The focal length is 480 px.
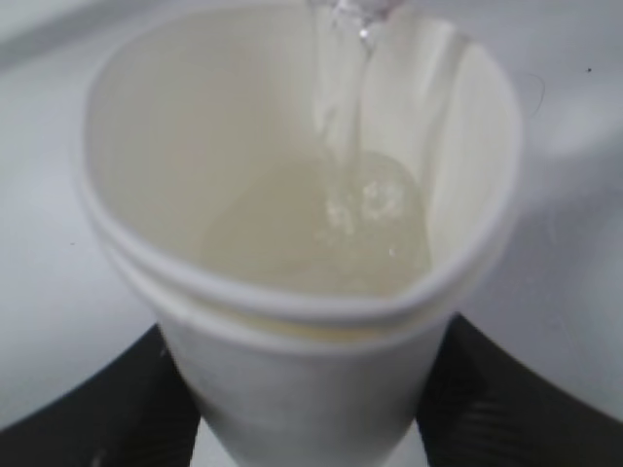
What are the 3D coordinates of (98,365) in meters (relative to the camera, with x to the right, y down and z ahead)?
(-0.092, 0.064, 0.205)

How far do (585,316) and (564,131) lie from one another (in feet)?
0.286

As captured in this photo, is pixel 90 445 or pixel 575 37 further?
pixel 575 37

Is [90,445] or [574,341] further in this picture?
[574,341]

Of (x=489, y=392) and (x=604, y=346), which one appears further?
(x=604, y=346)

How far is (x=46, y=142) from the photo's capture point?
303mm

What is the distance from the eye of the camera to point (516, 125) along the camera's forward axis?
219 millimetres

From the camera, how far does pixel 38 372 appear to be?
210 millimetres

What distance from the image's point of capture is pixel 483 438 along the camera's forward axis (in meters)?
0.075

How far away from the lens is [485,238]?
0.612ft

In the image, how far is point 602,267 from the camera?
0.573ft

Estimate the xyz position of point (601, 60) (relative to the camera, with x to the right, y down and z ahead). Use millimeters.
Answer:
(137, -74, 230)

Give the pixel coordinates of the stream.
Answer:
(343, 127)

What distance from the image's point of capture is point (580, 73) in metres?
0.229

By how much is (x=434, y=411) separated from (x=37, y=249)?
0.757ft

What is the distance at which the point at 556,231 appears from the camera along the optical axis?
0.187 m

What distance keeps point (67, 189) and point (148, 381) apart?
0.760 feet

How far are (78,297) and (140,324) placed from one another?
0.040 m
